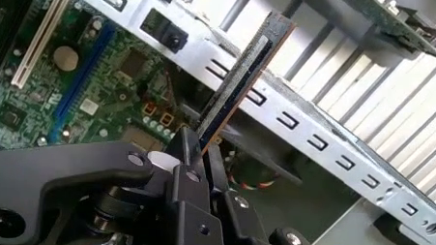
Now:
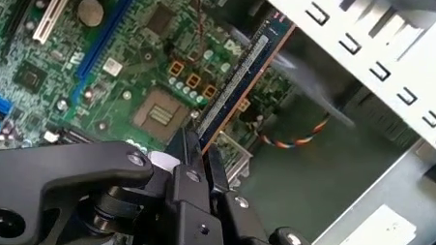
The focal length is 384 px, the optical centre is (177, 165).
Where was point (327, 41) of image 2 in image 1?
[266, 118]
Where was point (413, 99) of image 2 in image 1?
[351, 165]
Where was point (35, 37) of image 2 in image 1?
[13, 82]
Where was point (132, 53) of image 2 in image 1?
[108, 94]
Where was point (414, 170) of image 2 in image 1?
[361, 221]
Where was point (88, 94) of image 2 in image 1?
[66, 132]
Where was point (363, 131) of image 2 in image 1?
[320, 177]
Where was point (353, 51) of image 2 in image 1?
[291, 126]
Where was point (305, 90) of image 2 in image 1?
[252, 153]
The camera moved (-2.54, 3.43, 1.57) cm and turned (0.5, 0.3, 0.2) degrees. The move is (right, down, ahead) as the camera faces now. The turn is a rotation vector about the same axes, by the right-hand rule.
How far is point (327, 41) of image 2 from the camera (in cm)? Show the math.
Match in image 1: (266, 118)
Lens distortion: small
Without the rotation = (266, 118) rotated by (-0.5, -0.3, -0.2) degrees = (264, 121)
Disparity in y = 121 - 41 = 80 px
Pixels from centre = 121 - 165 = -44 px
Depth = (focal length × move down - pixels from centre × move ahead) / disparity = (384 × 3.43 - (-44) × 1.57) / 80 = (1317.12 - (-69.08)) / 80 = 1386.2 / 80 = 17.3 cm
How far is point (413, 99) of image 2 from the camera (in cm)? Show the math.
Match in image 1: (351, 165)
Lens distortion: small
Without the rotation = (351, 165) rotated by (-0.5, -0.3, -0.2) degrees = (349, 168)
Disparity in y = 168 - 99 = 69 px
Pixels from centre = 168 - 165 = 3 px
Depth = (focal length × move down - pixels from centre × move ahead) / disparity = (384 × 3.43 - 3 × 1.57) / 69 = (1317.12 - 4.71) / 69 = 1312.41 / 69 = 19.0 cm
